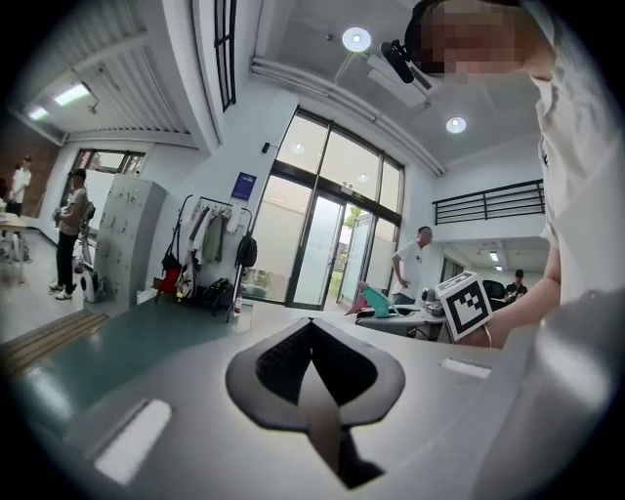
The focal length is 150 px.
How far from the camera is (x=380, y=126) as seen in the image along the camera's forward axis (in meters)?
2.830

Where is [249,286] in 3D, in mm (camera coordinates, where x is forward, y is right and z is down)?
(2454, -1109, 686)

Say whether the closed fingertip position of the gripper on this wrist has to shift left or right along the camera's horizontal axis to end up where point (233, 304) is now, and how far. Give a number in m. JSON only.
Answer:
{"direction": "left", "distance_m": 1.149}

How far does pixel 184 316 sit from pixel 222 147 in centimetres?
250.5

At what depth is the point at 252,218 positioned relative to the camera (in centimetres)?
211.7

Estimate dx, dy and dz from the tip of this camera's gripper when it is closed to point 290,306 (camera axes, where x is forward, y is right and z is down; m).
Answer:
(2.543, -0.417, 1.043)

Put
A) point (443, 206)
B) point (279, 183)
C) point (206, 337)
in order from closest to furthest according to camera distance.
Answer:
point (206, 337) → point (279, 183) → point (443, 206)

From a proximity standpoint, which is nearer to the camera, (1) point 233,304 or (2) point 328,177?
(1) point 233,304

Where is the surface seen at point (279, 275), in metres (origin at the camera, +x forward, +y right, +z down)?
(2.623, -0.591, 0.509)

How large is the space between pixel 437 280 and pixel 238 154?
6.112m

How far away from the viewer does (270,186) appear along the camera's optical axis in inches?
99.58

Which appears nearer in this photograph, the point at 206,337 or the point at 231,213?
the point at 206,337

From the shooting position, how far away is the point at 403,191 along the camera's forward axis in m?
3.622

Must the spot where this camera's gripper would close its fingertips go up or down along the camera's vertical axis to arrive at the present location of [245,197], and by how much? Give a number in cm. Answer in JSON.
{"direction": "up", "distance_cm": 82.4}

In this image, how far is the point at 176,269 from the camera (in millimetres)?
1500

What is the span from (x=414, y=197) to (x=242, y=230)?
4.212 metres

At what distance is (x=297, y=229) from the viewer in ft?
8.881

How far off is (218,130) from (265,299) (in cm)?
287.4

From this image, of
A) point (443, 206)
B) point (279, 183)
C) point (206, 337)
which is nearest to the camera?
point (206, 337)

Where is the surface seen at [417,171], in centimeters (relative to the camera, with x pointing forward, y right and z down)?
(354.5, 310.4, -226.6)

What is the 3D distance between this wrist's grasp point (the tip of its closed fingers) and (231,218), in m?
2.061

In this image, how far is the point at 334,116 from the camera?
2.777 m

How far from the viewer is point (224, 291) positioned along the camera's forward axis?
1.738m

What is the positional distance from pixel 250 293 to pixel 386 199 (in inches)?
149.56

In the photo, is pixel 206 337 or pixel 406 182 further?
pixel 406 182

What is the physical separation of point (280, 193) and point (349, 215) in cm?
152.6

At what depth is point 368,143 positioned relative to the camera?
3279 millimetres
